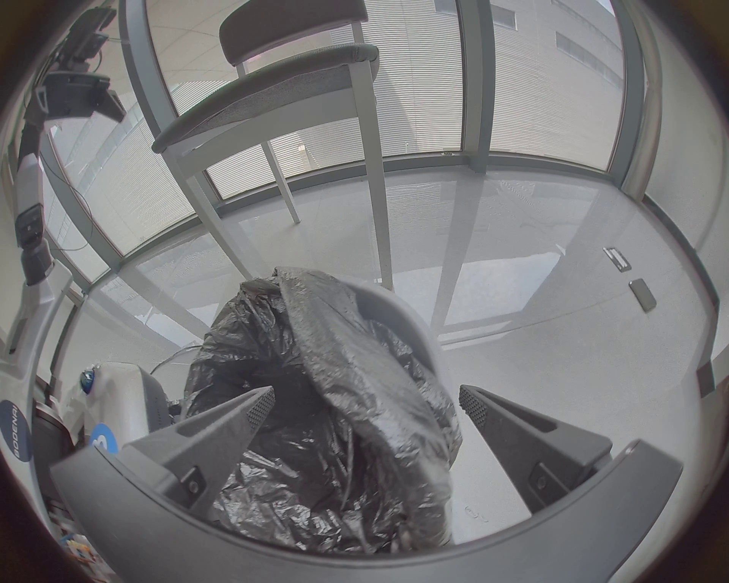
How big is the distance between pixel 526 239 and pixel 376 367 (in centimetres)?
67.6

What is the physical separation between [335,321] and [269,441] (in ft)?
0.50

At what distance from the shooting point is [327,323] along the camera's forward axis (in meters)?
0.12

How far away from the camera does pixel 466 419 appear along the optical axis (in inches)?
11.01

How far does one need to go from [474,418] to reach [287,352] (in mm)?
156

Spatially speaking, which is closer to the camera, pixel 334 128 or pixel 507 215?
pixel 507 215

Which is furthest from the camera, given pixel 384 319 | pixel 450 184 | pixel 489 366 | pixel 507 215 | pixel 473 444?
pixel 450 184

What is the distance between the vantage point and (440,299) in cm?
42.9

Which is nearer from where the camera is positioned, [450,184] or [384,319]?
[384,319]

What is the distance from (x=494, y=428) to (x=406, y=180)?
0.96m

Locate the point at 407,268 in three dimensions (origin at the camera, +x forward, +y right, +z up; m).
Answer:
(0.499, 0.112, 0.059)

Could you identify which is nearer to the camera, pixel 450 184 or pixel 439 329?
pixel 439 329

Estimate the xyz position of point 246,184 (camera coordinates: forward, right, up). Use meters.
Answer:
(0.931, -0.669, 0.611)

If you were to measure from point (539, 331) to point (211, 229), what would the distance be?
28.41 inches

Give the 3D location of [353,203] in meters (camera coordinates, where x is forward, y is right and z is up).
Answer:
(0.749, -0.043, 0.354)

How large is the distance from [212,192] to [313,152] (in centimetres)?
63.7

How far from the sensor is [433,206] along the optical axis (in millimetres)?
661

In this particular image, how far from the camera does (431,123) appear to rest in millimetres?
773

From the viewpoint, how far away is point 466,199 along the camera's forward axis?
2.192 ft

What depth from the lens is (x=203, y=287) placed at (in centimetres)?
60.3

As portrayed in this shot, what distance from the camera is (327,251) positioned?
592 millimetres

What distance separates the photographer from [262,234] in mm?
735

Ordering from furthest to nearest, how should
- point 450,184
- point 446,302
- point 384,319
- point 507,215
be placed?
point 450,184
point 507,215
point 446,302
point 384,319
